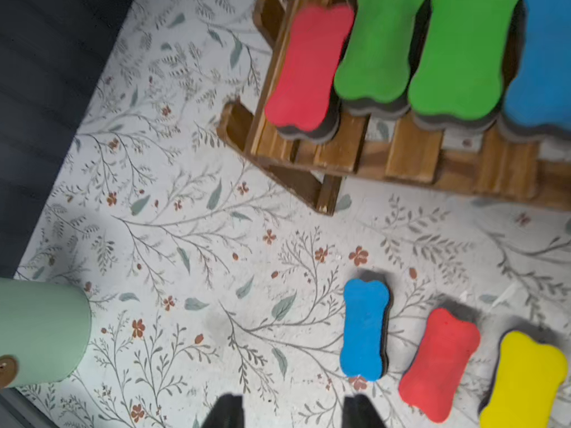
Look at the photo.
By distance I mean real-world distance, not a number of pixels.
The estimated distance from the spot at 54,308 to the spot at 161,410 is 16 centimeters.
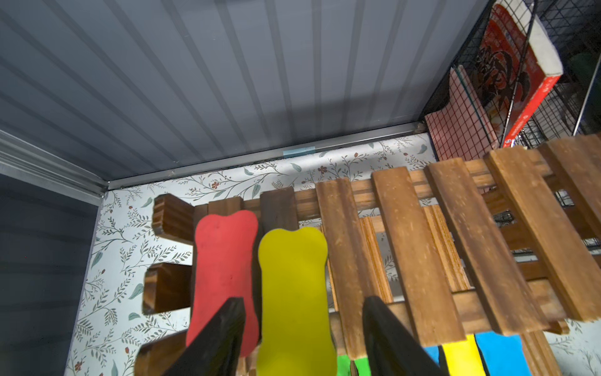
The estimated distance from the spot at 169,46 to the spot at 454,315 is 38 centimeters.
